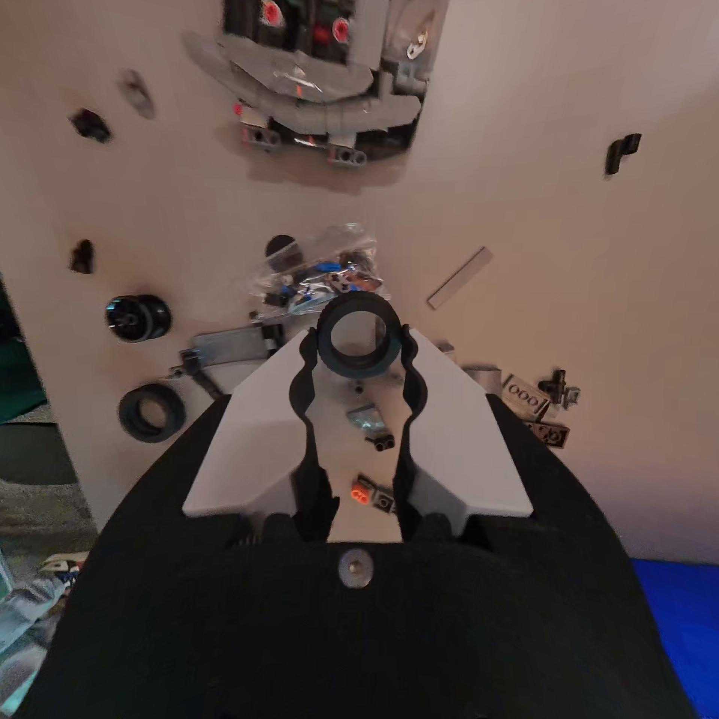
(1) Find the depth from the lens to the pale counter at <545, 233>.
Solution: about 18.6 centimetres
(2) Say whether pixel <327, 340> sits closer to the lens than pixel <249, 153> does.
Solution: yes
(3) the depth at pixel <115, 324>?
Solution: about 19.7 centimetres
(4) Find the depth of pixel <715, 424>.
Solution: about 20.8 centimetres
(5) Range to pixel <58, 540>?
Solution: about 131.5 centimetres
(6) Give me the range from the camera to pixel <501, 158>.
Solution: about 17.7 centimetres
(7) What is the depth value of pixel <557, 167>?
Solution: about 17.7 centimetres
